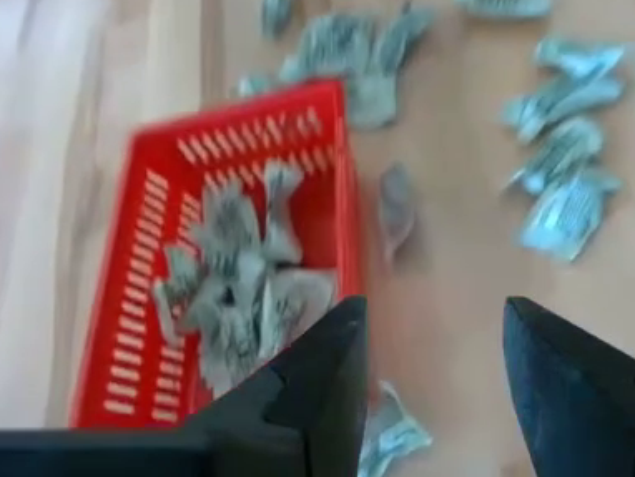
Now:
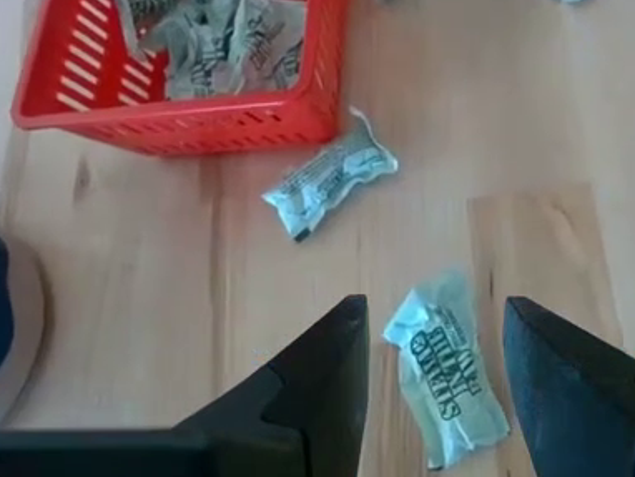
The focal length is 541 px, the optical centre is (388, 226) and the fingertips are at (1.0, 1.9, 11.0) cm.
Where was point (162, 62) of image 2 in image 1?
[194, 337]
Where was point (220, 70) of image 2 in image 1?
[254, 353]
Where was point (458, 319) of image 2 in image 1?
out of view
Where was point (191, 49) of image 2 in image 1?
[223, 330]
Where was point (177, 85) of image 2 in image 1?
[211, 366]
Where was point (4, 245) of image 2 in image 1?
out of view
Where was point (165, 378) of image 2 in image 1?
out of view
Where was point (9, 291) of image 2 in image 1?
out of view
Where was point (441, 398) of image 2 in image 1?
out of view
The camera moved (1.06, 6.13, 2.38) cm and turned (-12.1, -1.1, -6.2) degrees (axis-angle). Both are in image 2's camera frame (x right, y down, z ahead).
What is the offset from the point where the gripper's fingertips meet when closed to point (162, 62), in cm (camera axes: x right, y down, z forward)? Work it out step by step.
Match in image 1: (194, 337)
Lens distortion: small
With the camera's turn undone = (194, 337) rotated by (12.1, 1.1, 6.2) degrees = (204, 201)
Disparity in y = 201 - 62 = 139 px
Pixels from centre = 201 - 226 = -25 px
Depth = (focal length · move down - pixels from centre · move ahead) / disparity = (541 · 6.13 - (-25) · 2.38) / 139 = (3316.33 - (-59.5)) / 139 = 3375.83 / 139 = 24.3 cm
Right of the camera ≈ -10.3 cm
Down from the camera ≈ -7.5 cm
From the fingertips = (right, down, depth) - fingertips = (-10.3, -7.5, 24.3) - (1.0, 1.9, 11.0) = (-11.3, -9.4, 13.3) cm
Between the fingers? no
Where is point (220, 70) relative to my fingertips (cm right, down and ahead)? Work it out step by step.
Match in image 1: (254, 353)
Lens distortion: small
With the camera's turn undone = (254, 353) rotated by (12.1, 1.1, 6.2) degrees = (262, 222)
Disparity in y = 222 - 70 = 152 px
Pixels from centre = 222 - 226 = -4 px
Depth = (focal length · move down - pixels from centre · move ahead) / disparity = (541 · 6.13 - (-4) · 2.38) / 152 = (3316.33 - (-9.52)) / 152 = 3325.85 / 152 = 21.9 cm
Right of the camera = (x - centre x) · depth / focal length = (220 - 388) · 21.9 / 541 = -6.8 cm
Down from the camera = (y - centre y) · depth / focal length = (70 - 226) · 21.9 / 541 = -6.3 cm
From the fingertips = (right, down, depth) - fingertips = (-6.8, -6.3, 21.9) - (1.0, 1.9, 11.0) = (-7.8, -8.2, 10.9) cm
Between the fingers? no
